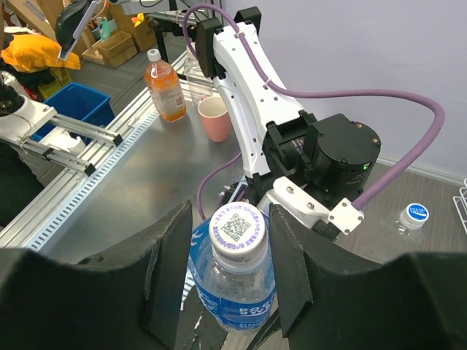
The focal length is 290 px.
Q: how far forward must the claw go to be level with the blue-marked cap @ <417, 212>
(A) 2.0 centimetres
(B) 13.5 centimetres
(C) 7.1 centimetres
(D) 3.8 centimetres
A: (B) 13.5 centimetres
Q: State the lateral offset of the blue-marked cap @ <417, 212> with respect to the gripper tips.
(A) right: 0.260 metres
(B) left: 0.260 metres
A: (A) right: 0.260 metres
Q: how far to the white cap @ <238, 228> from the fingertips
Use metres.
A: 0.013 metres
